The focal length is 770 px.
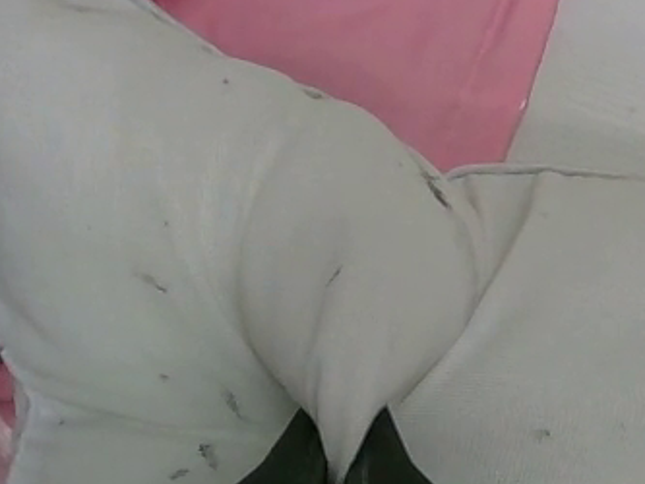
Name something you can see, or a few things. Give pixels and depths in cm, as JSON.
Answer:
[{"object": "pillowcase", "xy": [392, 18], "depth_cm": 41.8}]

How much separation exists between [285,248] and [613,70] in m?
0.305

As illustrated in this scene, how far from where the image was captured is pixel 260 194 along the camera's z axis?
0.488 feet

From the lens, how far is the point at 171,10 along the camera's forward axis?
437 millimetres

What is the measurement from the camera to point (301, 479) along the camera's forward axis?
0.322ft

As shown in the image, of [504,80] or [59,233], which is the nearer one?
[59,233]

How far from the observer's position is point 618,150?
1.233 feet

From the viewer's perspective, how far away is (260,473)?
10.2cm

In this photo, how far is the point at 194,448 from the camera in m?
0.148

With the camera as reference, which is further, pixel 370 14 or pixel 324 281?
pixel 370 14

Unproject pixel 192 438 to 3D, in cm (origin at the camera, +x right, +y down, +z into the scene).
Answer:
(-2.5, 3.9, 14.9)

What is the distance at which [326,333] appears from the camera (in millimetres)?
135

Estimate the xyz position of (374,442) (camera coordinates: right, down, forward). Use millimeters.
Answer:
(8, 30, 113)

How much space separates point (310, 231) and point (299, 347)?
23mm

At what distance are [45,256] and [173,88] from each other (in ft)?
0.135

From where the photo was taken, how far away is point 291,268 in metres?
0.142

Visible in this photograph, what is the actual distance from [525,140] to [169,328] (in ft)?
0.917
